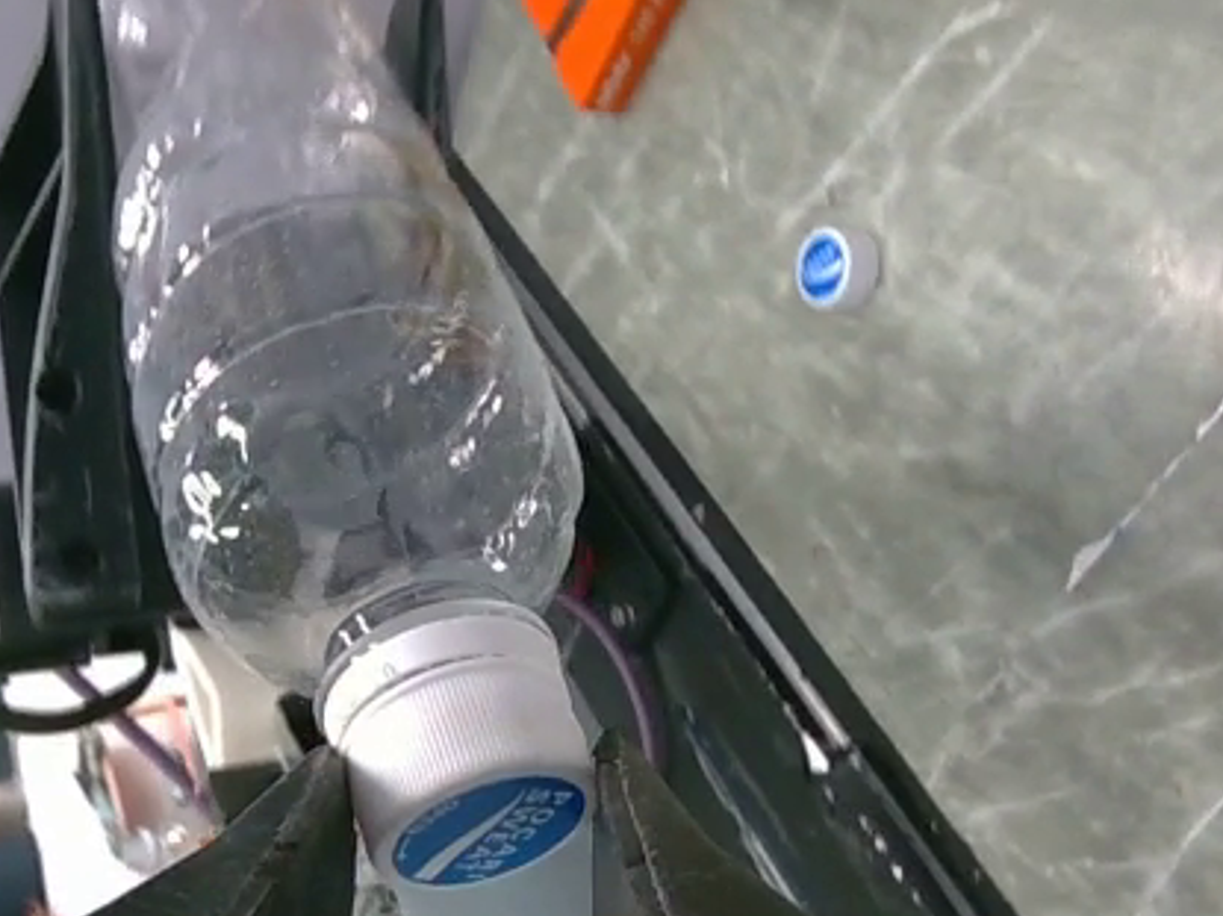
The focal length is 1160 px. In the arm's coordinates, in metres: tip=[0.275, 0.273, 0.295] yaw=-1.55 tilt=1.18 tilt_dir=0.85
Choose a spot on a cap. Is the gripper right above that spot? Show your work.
Cap: at (449, 717)
Going straight down, the gripper lands at: (472, 767)
Offset right in the picture ≈ 0.003 m
Offset up in the picture ≈ 0.008 m
Picture right, in the arm's axes = (cos(yaw), sin(yaw)) = (cos(-1.55), sin(-1.55)) = (0.021, -1.000)
Picture up, in the arm's axes = (-sin(yaw), cos(yaw)) = (1.000, 0.021)
Move = offset right × picture right + offset up × picture up = 0.003 × (0.021, -1.000) + 0.008 × (1.000, 0.021) = (0.008, -0.003) m
Goal = tip + move = (0.275, 0.273) + (0.008, -0.003) = (0.283, 0.270) m
Length of the move = √(0.008² + (-0.003)²) = 0.009 m
Lined up (within 0.02 m)? 0.009 < 0.02, so yes
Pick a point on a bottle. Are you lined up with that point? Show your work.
Bottle: at (358, 446)
Going straight down, the gripper lands at: (472, 767)
Offset right in the picture ≈ -0.021 m
Offset up in the picture ≈ 0.039 m
Picture right, in the arm's axes = (cos(yaw), sin(yaw)) = (cos(-1.55), sin(-1.55)) = (0.021, -1.000)
Picture up, in the arm's axes = (-sin(yaw), cos(yaw)) = (1.000, 0.021)
Move = offset right × picture right + offset up × picture up = -0.021 × (0.021, -1.000) + 0.039 × (1.000, 0.021) = (0.039, 0.022) m
Goal = tip + move = (0.275, 0.273) + (0.039, 0.022) = (0.314, 0.295) m
Length of the move = √(0.039² + 0.022²) = 0.045 m
Lined up (within 0.02 m)? 0.045 ≥ 0.02, so no
